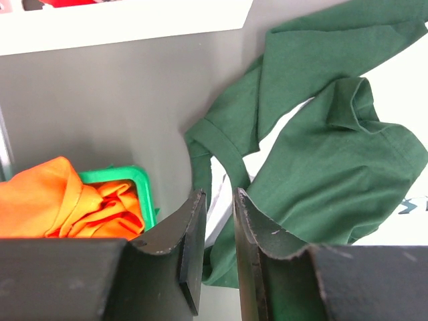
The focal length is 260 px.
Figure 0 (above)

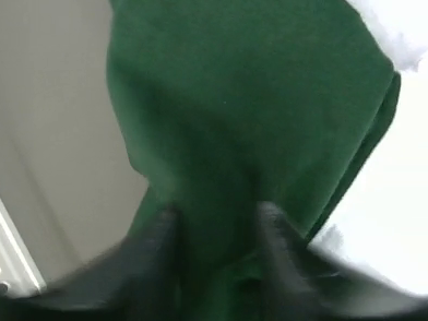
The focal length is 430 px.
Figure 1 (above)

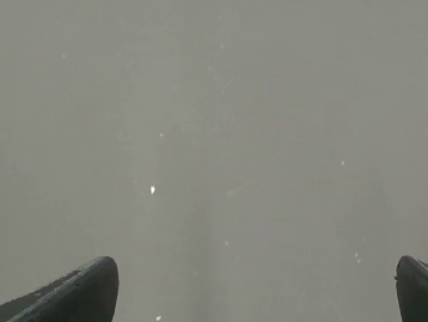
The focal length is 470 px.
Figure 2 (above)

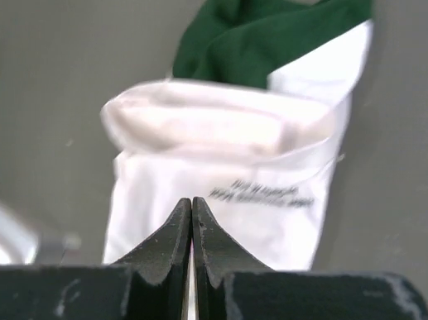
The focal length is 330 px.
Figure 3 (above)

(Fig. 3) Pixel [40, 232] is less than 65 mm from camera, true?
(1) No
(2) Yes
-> (1)
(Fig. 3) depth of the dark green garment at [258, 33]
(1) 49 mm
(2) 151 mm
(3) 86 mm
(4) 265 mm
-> (4)
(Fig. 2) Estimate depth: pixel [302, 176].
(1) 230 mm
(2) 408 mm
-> (2)
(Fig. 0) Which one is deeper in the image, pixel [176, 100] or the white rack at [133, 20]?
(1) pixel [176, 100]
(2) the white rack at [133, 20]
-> (1)
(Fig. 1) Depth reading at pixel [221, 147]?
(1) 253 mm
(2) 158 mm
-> (2)
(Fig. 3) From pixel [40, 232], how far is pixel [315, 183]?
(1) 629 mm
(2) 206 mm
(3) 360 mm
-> (2)
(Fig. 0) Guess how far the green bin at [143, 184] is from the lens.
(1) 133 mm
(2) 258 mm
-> (2)
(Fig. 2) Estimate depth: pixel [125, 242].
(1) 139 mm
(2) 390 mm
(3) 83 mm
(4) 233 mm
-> (2)
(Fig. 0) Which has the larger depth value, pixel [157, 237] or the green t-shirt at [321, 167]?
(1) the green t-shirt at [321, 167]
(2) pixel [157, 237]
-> (1)
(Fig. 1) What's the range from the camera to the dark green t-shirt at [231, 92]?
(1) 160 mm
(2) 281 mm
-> (1)
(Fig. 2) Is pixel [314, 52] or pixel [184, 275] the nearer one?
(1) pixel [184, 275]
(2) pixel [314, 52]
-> (1)
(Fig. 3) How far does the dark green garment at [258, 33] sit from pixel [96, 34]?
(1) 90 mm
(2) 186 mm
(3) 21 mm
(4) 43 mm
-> (2)
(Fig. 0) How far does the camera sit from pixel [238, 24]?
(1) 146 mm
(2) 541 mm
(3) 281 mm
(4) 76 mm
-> (3)
